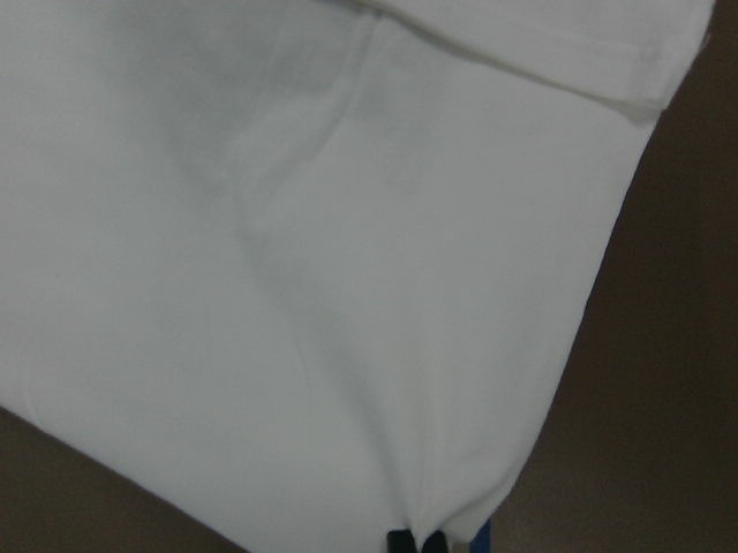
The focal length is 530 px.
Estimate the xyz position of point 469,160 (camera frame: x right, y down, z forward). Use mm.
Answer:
(45, -52, 243)

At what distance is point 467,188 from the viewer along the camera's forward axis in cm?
24.0

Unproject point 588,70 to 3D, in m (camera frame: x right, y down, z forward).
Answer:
(0.100, -0.094, 0.245)

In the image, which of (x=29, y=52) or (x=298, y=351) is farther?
(x=29, y=52)

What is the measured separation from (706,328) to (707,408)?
3.8 centimetres

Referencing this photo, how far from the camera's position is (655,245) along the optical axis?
24.6cm

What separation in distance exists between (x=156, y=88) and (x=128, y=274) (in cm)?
9.0

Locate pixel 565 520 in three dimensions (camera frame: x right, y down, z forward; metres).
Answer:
(0.093, 0.117, 0.254)

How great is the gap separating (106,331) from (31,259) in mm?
53

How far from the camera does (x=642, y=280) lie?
0.811 feet

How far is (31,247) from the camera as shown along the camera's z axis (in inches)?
10.07

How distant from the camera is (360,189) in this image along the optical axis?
0.245 meters

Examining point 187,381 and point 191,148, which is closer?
point 187,381

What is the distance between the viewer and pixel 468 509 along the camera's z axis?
0.178m

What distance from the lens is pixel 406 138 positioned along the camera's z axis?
24.8 centimetres

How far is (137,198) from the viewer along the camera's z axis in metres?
0.256

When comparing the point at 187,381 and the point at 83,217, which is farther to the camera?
the point at 83,217

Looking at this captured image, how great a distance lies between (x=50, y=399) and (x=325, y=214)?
0.495ft

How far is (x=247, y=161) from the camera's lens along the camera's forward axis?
0.251 metres

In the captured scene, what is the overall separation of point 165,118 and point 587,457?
258 millimetres
